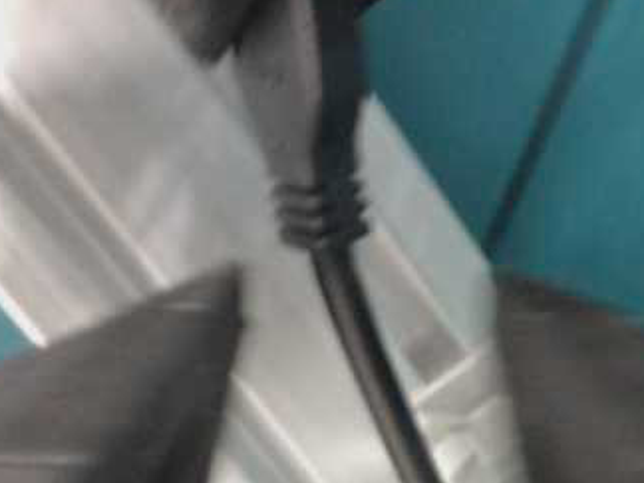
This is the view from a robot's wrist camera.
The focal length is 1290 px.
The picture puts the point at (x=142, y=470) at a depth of 113 millimeters.
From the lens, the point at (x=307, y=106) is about 134 millimeters away.
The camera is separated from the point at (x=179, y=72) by 185 millimeters.
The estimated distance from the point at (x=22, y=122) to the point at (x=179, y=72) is 23 millimeters.
